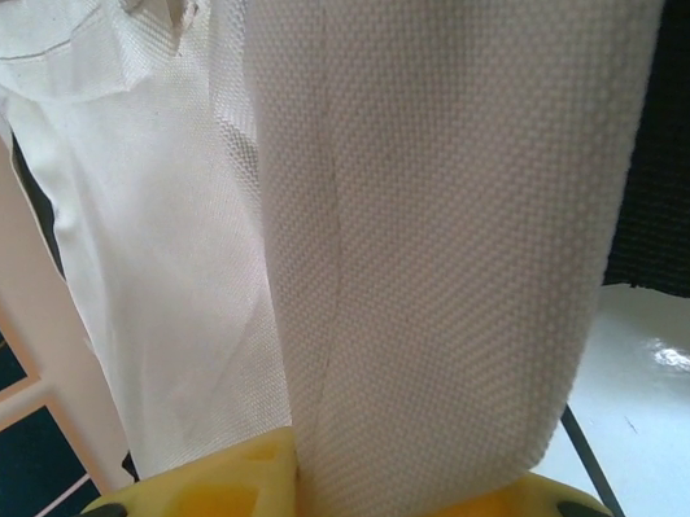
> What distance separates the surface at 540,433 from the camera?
Close to 0.060 metres.
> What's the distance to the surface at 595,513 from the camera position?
0.061 metres, roughly.
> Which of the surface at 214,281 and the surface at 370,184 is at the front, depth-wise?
The surface at 370,184 is closer.
